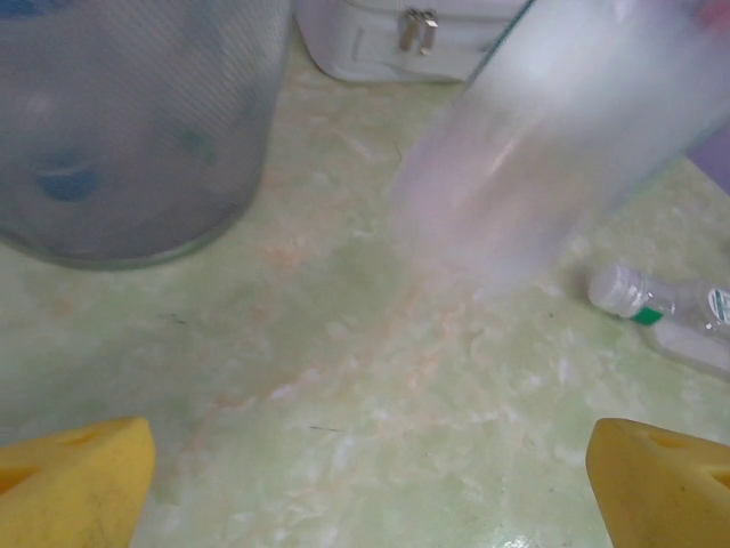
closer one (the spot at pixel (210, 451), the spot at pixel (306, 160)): spot at pixel (210, 451)
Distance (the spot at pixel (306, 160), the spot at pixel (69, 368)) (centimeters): 23.8
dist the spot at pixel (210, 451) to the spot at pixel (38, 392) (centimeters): 10.5
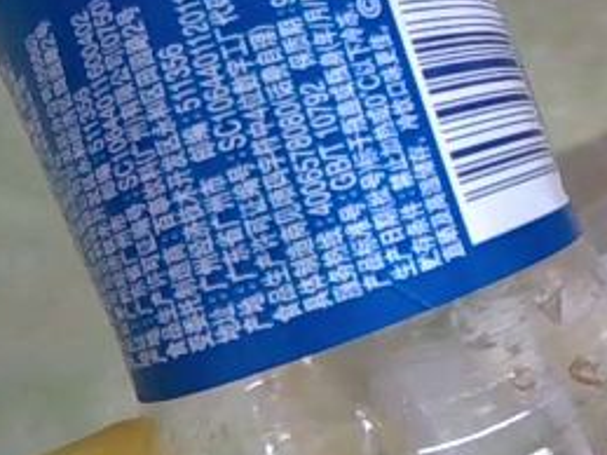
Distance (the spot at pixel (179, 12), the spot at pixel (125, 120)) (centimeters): 1.0
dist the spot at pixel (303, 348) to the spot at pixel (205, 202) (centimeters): 1.4
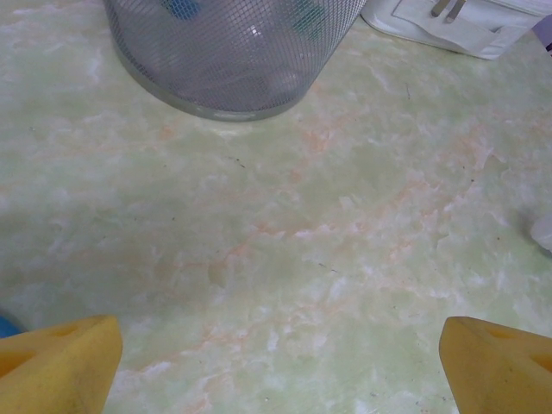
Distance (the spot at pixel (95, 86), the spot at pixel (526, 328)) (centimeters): 46.6
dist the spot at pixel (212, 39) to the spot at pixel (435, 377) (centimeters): 31.9
